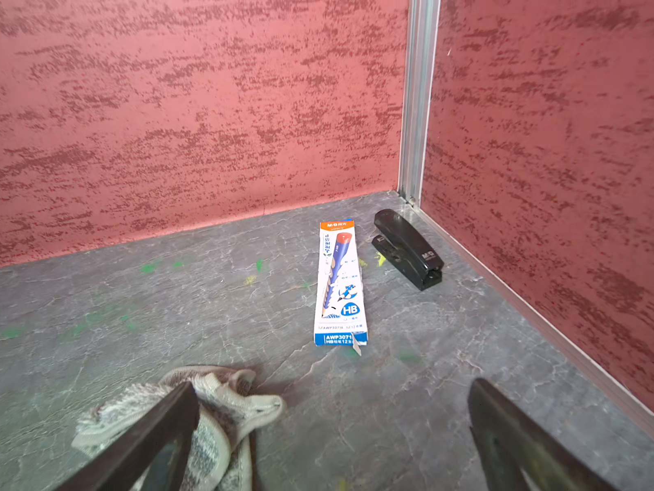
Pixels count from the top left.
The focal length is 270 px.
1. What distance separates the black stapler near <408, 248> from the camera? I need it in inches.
approx. 12.6 in
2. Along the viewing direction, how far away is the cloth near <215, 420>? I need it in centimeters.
approx. 18.3 cm
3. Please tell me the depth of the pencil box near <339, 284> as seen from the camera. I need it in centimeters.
approx. 30.4 cm
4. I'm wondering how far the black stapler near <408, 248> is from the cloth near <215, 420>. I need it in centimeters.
approx. 24.1 cm
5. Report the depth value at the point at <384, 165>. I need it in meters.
approx. 0.529 m
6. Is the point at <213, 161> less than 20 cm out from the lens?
no
